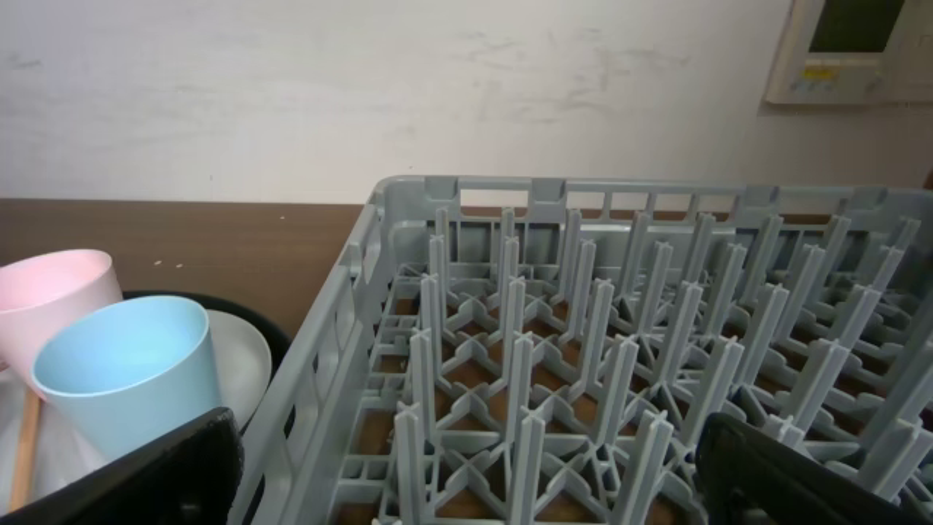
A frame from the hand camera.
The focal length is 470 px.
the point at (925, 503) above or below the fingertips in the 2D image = Below
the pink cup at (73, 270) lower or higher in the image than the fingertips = Higher
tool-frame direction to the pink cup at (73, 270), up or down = Down
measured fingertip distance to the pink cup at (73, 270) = 34 centimetres
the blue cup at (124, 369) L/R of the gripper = Left
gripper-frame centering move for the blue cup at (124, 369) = 20 centimetres left, then 10 centimetres down
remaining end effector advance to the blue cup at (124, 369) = 15 centimetres
